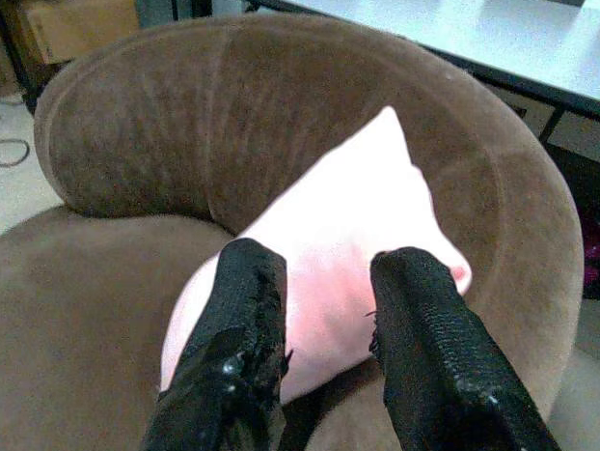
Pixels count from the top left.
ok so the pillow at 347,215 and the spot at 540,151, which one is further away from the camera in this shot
spot at 540,151
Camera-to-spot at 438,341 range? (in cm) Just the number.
6.4
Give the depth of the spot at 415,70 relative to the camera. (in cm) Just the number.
49.8
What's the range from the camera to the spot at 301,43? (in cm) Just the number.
58.1
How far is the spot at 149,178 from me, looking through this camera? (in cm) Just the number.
69.9
